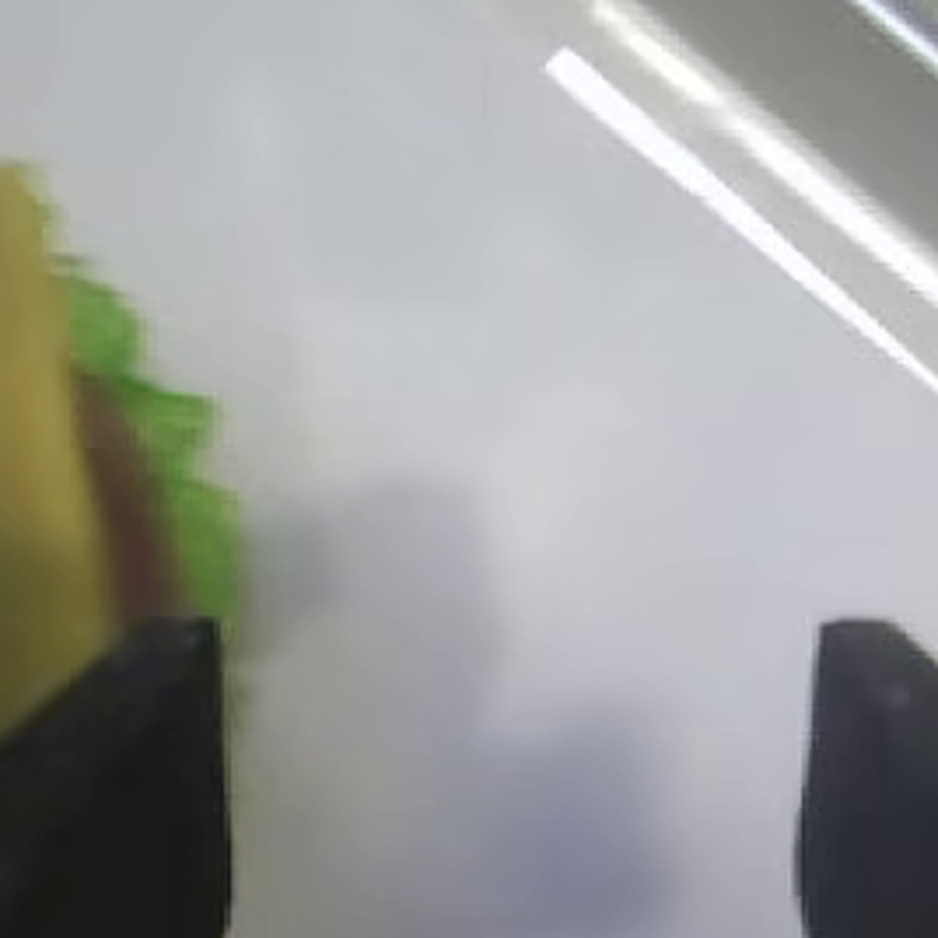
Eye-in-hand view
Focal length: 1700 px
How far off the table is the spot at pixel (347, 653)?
0.0 centimeters
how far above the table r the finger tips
6.7 centimeters
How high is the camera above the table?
19.1 centimeters
